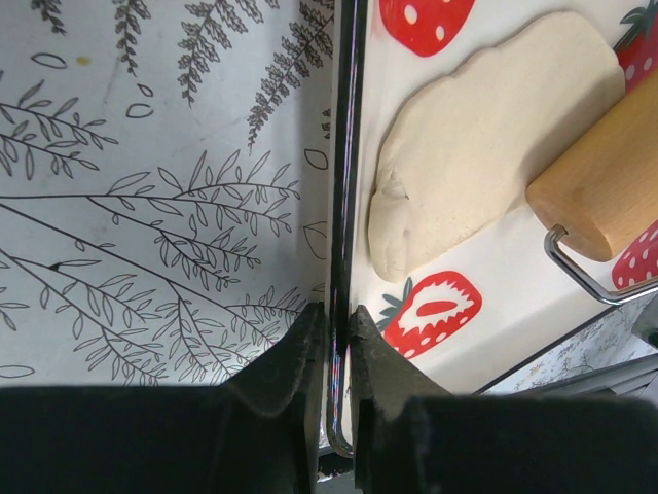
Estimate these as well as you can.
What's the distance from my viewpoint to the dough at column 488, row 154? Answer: I'd say 15.0 centimeters.
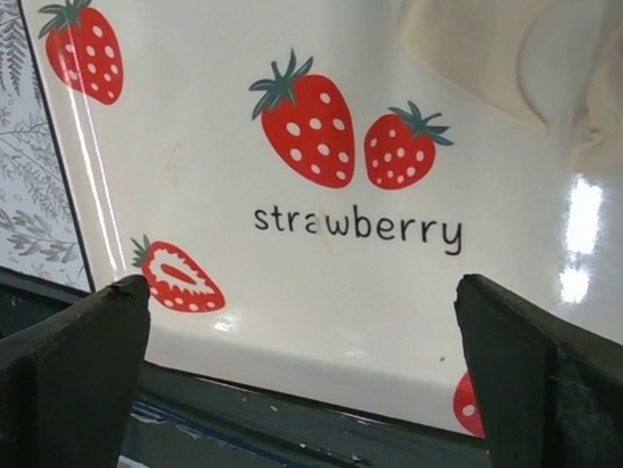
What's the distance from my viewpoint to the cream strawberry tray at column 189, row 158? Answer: I'd say 30.7 centimeters.
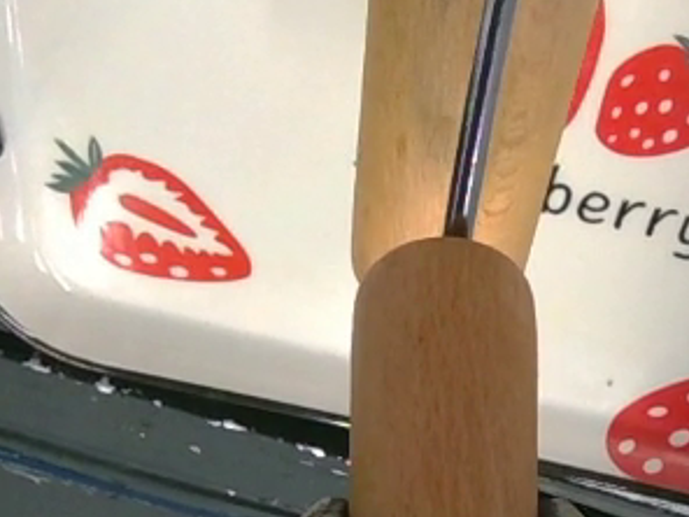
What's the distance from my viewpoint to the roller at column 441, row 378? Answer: I'd say 13.6 centimeters.
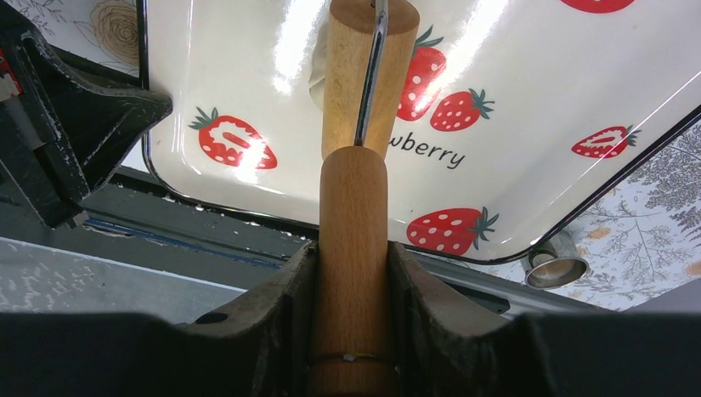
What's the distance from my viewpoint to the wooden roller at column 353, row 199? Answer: I'd say 13.9 centimeters.
